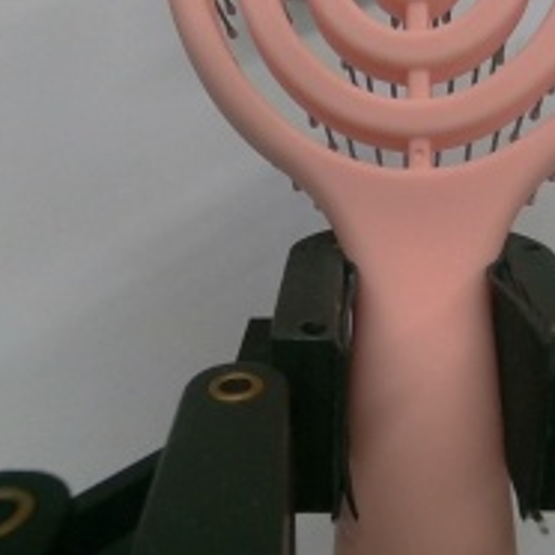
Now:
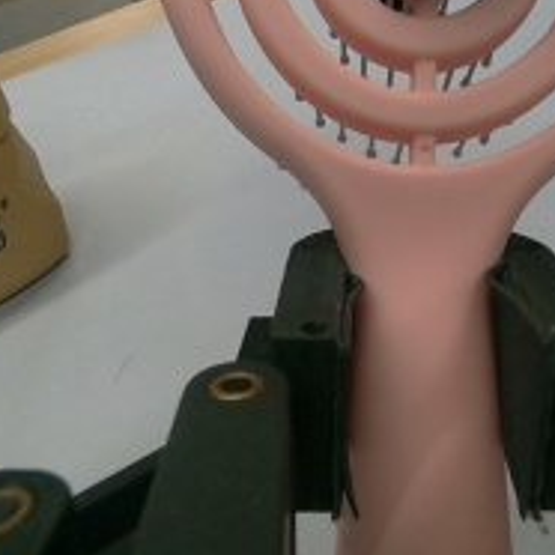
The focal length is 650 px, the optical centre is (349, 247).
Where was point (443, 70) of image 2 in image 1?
moved
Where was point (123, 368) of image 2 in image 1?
[519, 48]
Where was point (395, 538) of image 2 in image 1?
moved
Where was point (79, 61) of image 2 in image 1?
out of view
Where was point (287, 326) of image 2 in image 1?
on the gripper
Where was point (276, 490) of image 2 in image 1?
on the gripper
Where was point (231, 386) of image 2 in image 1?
on the gripper
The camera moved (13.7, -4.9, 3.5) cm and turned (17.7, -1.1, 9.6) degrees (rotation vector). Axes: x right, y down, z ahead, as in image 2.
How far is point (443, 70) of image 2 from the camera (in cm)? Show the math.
Match in image 1: it moved, so can't triangulate
Estimated depth: about 7.8 cm
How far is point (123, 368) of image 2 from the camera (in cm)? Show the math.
Match in image 1: (519, 48)
Lens distortion: small
With the camera's turn undone = (519, 48) rotated by (-17.7, 1.1, -9.6) degrees = (506, 228)
Disparity in x = 506 - 123 = 383 px
Pixels from centre = 506 - 349 = 157 px
Depth = (focal length * move right - pixels from centre * move ahead) / disparity = (650 * 13.7 - 157 * 3.5) / 383 = (8905 - 549.5) / 383 = 8355.5 / 383 = 21.8 cm
